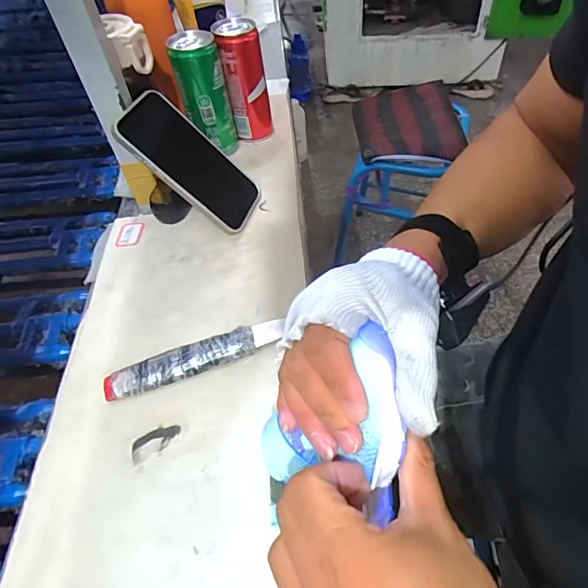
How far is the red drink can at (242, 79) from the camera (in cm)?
57.3
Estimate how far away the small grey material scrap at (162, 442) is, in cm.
35.1
